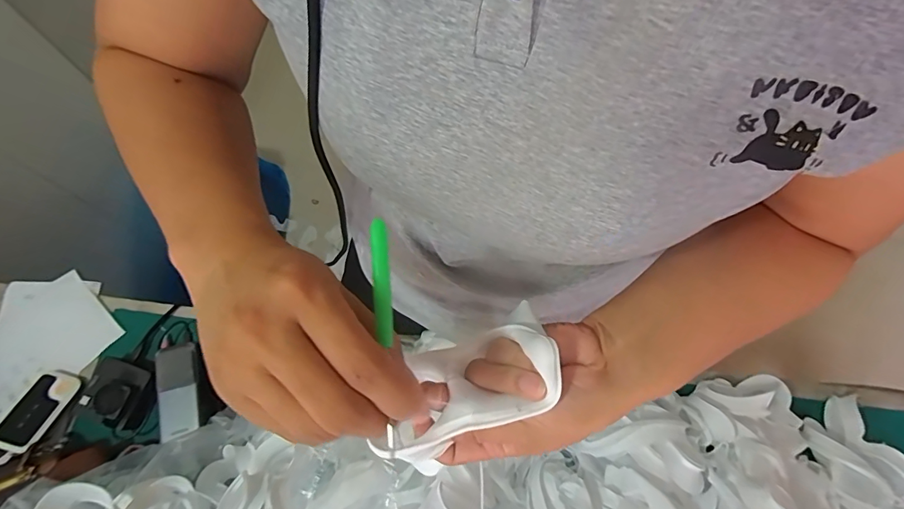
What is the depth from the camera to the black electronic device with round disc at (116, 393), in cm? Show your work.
Edges: (138, 364), (107, 427)
Actual size across the line of sight: about 8.9 cm
Size in the image = sqrt((138 - 107)^2 + (427 - 364)^2) = 70 px
Focal length: about 430 px
Distance from the camera = focal length * actual size / size in the image = 430 * 8.9 / 70 = 54.7 cm
